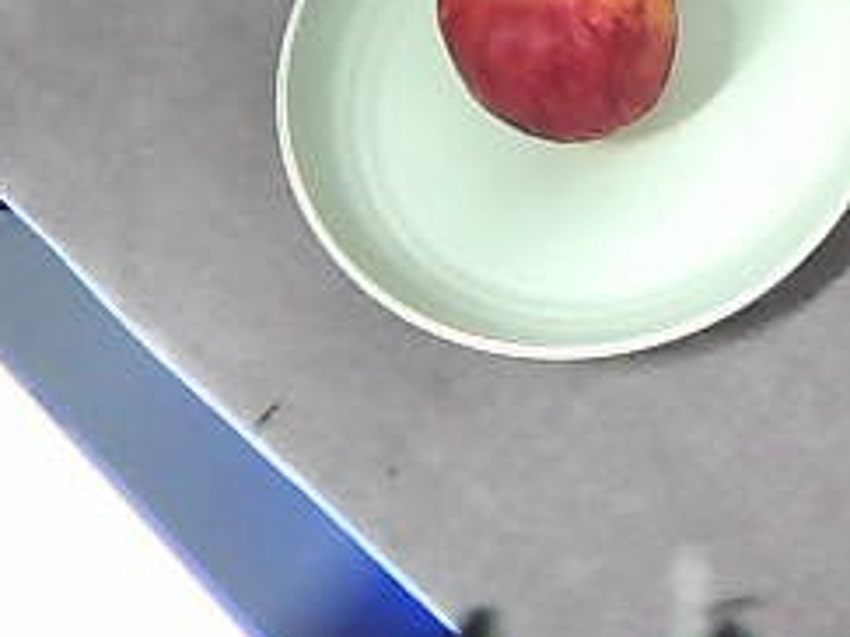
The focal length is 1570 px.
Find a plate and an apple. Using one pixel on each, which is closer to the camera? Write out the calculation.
Plate: pixel (750, 75), depth: about 50.2 cm
Apple: pixel (557, 12), depth: about 45.1 cm
Depths: 45.1 < 50.2
Closer to the camera: apple
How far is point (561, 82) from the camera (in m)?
0.460
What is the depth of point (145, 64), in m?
0.547
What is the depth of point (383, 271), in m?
0.490
